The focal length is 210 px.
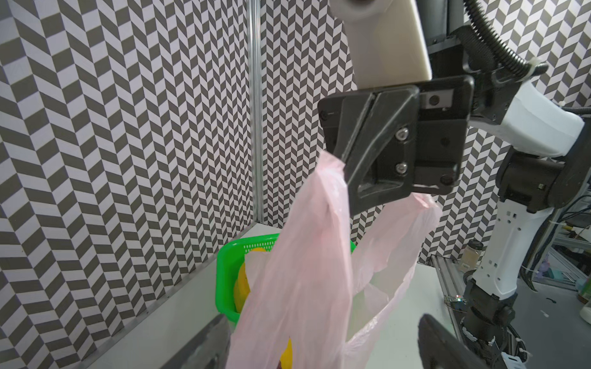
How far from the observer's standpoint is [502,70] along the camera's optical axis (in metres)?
0.174

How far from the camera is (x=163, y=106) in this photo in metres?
0.533

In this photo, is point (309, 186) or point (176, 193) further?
point (176, 193)

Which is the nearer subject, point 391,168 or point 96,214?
point 391,168

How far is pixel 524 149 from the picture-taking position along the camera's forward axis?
28.4cm

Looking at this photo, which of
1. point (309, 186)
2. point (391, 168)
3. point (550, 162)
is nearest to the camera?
point (309, 186)

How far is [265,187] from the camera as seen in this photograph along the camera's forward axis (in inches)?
36.49

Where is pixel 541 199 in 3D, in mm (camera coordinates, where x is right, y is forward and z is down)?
(385, 292, 19)

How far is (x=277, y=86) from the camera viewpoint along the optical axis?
0.790m

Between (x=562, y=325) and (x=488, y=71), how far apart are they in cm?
75.5

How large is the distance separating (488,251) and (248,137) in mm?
771

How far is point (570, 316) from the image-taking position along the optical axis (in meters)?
0.481

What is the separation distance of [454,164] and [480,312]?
1.625ft

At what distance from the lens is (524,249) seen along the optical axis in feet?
1.105

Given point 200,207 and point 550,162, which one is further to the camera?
point 200,207

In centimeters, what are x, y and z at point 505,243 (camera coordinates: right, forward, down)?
(38.9, 34.8, 10.0)

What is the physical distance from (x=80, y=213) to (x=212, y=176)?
1.013 feet

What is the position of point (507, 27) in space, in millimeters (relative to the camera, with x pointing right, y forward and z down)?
(542, 525, -381)

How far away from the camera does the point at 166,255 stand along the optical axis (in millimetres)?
585

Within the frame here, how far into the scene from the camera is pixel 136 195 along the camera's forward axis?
1.650 feet

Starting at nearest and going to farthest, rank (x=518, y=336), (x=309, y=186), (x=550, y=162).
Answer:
(x=309, y=186) → (x=550, y=162) → (x=518, y=336)

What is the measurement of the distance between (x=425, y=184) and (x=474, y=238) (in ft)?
2.511

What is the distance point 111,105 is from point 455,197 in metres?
0.907
